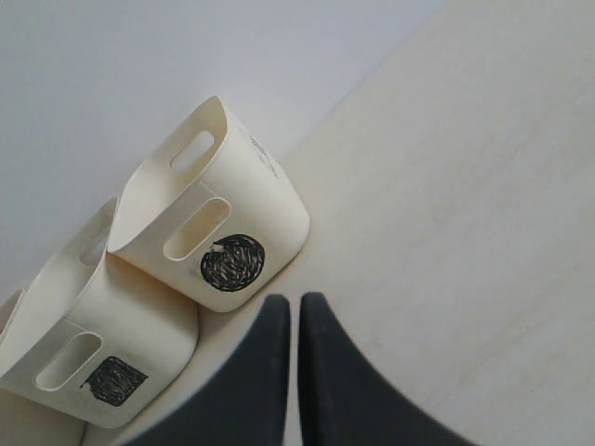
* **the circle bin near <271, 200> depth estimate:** 46.9 centimetres
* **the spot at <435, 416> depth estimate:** 28.0 centimetres
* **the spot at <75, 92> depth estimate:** 58.8 centimetres
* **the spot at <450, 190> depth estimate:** 39.9 centimetres
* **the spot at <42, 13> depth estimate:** 54.3 centimetres
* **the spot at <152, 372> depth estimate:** 48.8 centimetres
